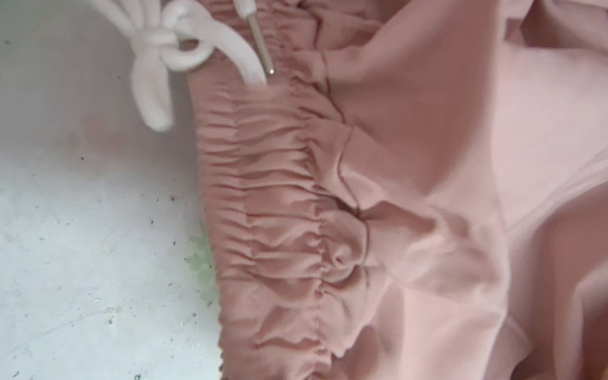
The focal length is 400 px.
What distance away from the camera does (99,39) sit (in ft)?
0.460

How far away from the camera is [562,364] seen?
204mm

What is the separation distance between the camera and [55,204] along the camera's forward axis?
13.9cm

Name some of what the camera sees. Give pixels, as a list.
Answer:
- gathered waistband (275, 204)

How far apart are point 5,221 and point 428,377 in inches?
6.31

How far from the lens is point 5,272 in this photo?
0.134m

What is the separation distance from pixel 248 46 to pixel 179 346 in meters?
0.122

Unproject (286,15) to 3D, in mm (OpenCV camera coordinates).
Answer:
(-6, -54, 135)

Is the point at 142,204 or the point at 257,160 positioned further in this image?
the point at 142,204

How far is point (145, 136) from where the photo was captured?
15.2 cm

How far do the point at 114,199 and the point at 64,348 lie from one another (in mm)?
57

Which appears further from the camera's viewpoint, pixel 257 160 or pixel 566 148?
pixel 566 148

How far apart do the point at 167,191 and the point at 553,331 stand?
0.196m

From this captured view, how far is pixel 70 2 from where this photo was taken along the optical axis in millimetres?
134

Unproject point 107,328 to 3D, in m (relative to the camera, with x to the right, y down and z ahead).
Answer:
(-0.079, 0.052, 0.153)

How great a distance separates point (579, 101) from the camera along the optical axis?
161 mm

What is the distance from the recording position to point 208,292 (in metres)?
0.173

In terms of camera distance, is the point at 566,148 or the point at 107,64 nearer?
the point at 107,64
